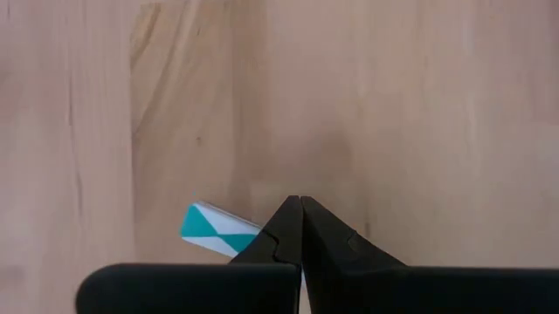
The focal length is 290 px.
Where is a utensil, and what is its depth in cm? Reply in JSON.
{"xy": [218, 228], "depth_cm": 11.2}
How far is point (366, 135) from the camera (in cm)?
10.7
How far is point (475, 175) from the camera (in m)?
0.102
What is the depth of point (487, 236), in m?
0.101
